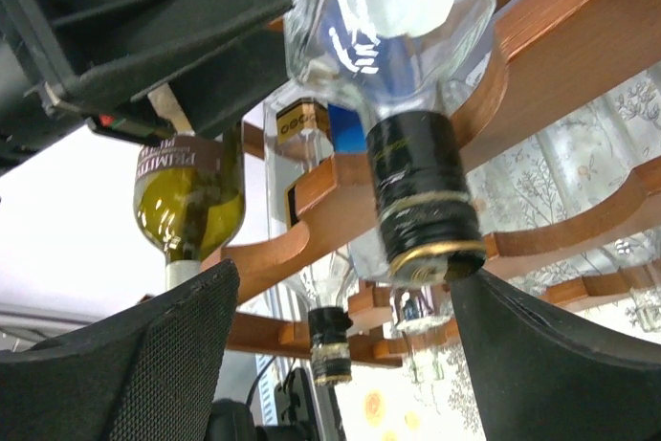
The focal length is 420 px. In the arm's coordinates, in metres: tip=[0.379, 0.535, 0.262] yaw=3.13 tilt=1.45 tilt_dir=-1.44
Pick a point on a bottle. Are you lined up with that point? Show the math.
Bottle: at (189, 173)
Where the gripper would land if lowered vertically: (614, 355)
Offset right in the image ≈ -0.131 m
Offset up in the image ≈ 0.101 m
Image right, in the arm's axes = (cos(yaw), sin(yaw)) = (cos(3.13), sin(3.13)) = (-1.000, 0.012)
Image up, in the arm's axes = (-sin(yaw), cos(yaw)) = (-0.012, -1.000)
Move = offset right * image right + offset up * image up = -0.131 * (-1.000, 0.012) + 0.101 * (-0.012, -1.000) = (0.130, -0.103) m
New position = tip + move = (0.379, 0.535) + (0.130, -0.103) = (0.509, 0.432) m
Length of the move = sqrt(0.130^2 + (-0.103)^2) = 0.166 m
Lined up (within 0.02 m)? 0.166 >= 0.02, so no
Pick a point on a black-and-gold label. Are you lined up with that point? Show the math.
Black-and-gold label: at (305, 116)
Where the gripper would land if lowered vertically: (614, 355)
Offset right in the image ≈ -0.132 m
Offset up in the image ≈ 0.205 m
Image right, in the arm's axes = (cos(yaw), sin(yaw)) = (cos(3.13), sin(3.13)) = (-1.000, 0.012)
Image up, in the arm's axes = (-sin(yaw), cos(yaw)) = (-0.012, -1.000)
Move = offset right * image right + offset up * image up = -0.132 * (-1.000, 0.012) + 0.205 * (-0.012, -1.000) = (0.130, -0.207) m
New position = tip + move = (0.379, 0.535) + (0.130, -0.207) = (0.509, 0.328) m
Length of the move = sqrt(0.130^2 + (-0.207)^2) = 0.244 m
Lined up (within 0.02 m)? 0.244 >= 0.02, so no
